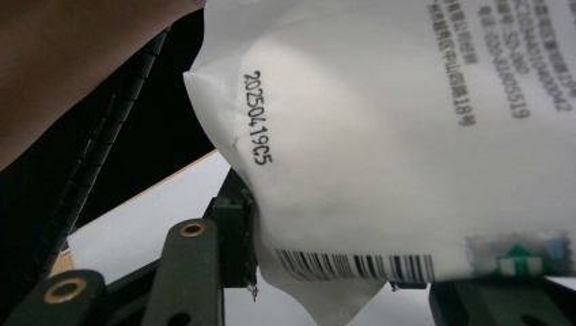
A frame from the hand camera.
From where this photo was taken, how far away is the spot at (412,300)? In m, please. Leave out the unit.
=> 0.171
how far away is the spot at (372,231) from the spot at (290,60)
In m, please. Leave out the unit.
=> 0.042
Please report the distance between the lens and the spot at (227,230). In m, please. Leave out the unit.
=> 0.081
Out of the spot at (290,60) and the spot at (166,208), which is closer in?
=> spot at (290,60)
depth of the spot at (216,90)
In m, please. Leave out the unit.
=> 0.072
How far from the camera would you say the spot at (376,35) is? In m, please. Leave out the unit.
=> 0.062
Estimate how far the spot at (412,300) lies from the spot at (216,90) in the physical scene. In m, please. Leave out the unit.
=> 0.166
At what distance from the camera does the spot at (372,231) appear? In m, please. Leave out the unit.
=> 0.062
